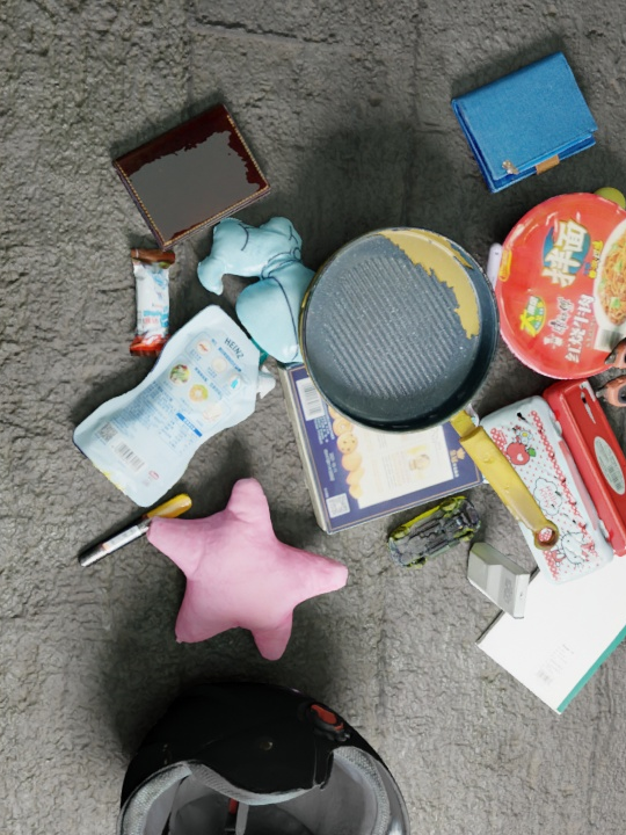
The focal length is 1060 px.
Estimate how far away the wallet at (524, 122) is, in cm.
110.2
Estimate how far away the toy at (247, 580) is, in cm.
106.2
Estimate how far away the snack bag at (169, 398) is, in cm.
102.8
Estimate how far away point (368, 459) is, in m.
1.077
